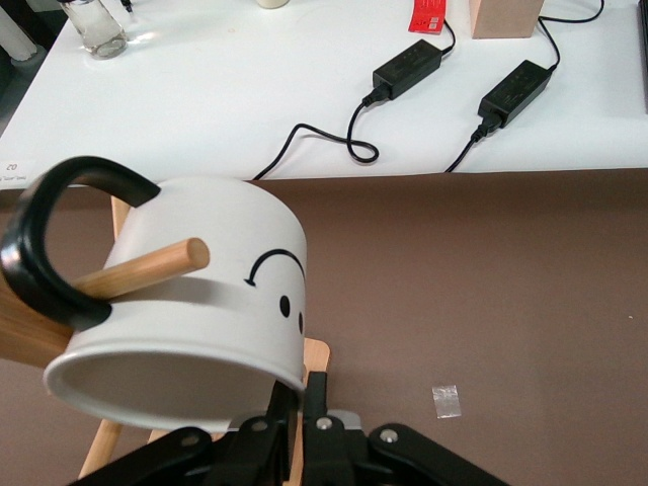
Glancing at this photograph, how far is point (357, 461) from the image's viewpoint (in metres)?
0.107

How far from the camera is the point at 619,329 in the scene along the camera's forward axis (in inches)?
16.02

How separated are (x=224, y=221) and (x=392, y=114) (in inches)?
19.58

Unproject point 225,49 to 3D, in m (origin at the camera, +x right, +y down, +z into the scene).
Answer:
(-0.183, -0.357, 0.702)

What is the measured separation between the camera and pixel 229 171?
0.570m

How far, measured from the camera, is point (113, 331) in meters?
0.118

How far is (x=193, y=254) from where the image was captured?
112 mm

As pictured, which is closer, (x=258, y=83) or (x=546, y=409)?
(x=546, y=409)

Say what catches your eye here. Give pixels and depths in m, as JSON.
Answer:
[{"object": "wooden peg", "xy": [148, 266], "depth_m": 0.116}, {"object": "cup", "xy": [203, 285], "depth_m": 0.131}]

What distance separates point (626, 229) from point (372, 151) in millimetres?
326

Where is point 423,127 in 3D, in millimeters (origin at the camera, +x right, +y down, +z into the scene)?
(141, -176, 572)

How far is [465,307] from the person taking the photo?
0.434m

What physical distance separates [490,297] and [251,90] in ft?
1.592

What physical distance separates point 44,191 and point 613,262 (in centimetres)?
52.3

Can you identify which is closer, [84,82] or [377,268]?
[377,268]

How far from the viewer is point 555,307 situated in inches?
16.69

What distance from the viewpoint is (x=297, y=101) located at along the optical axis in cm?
62.1

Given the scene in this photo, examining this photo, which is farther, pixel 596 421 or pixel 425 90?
pixel 425 90
